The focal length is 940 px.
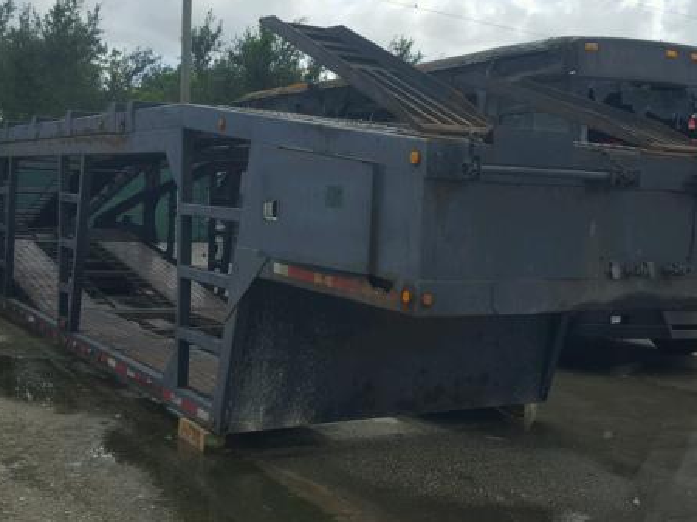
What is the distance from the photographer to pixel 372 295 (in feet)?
15.3

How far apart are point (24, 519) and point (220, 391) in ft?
4.83

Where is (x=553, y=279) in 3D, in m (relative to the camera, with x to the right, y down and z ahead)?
(1.04, 0.09, 4.73)

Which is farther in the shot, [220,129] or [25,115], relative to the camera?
[25,115]

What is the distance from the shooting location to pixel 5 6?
3966cm

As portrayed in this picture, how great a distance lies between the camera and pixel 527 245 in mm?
4655

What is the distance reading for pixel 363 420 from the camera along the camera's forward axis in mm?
6942

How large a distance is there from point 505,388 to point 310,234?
8.38 feet

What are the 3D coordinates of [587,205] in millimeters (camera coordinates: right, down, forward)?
(1232, -287, 4801)

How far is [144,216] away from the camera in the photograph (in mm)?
11242

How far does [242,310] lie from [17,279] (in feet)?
18.9

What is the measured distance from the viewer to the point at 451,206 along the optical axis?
4.41 metres

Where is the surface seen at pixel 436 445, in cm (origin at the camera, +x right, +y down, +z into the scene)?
(62, 130, 660)

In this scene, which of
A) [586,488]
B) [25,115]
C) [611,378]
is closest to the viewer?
[586,488]

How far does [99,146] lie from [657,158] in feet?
15.0

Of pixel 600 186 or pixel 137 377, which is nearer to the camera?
pixel 600 186

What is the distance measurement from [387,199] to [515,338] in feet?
8.68

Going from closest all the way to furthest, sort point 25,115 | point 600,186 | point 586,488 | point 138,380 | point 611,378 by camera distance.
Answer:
point 600,186
point 586,488
point 138,380
point 611,378
point 25,115

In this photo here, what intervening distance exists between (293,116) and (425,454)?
2438mm

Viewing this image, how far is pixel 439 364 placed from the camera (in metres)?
6.57

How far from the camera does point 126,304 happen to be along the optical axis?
9.85 metres

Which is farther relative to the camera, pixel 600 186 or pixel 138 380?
pixel 138 380

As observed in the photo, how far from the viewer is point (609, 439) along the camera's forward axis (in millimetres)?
6936
